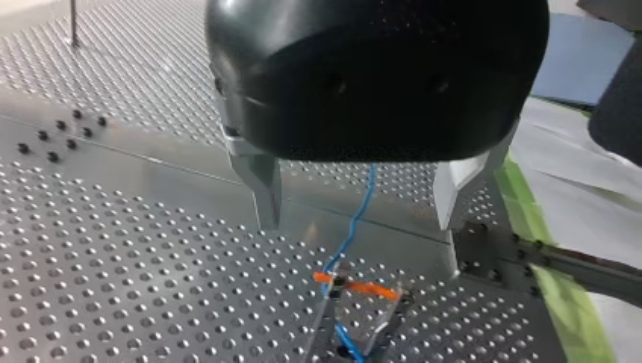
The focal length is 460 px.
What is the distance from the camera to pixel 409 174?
61.2cm

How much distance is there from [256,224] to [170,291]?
11.5cm

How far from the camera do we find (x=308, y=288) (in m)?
0.395

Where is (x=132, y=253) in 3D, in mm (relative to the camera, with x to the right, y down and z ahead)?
(-160, 48, 381)

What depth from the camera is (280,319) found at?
0.361m

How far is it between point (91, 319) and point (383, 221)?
29.9cm

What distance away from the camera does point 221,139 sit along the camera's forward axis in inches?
22.28

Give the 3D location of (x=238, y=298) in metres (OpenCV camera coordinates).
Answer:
(-0.070, 0.082, 0.367)

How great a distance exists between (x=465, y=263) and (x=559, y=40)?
1107 millimetres

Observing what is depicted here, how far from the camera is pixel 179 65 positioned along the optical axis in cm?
71.7

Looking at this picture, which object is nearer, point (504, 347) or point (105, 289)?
point (105, 289)

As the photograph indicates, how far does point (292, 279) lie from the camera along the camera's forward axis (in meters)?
0.400

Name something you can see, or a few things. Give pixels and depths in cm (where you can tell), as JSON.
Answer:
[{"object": "blue cable", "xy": [356, 217]}, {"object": "orange-tabbed fork clip", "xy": [359, 289], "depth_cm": 17.9}]

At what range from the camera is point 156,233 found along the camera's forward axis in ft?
1.326

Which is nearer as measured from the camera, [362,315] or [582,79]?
[362,315]

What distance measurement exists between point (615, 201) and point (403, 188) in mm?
370

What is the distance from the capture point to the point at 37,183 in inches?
16.48

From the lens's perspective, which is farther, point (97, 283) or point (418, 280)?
point (418, 280)
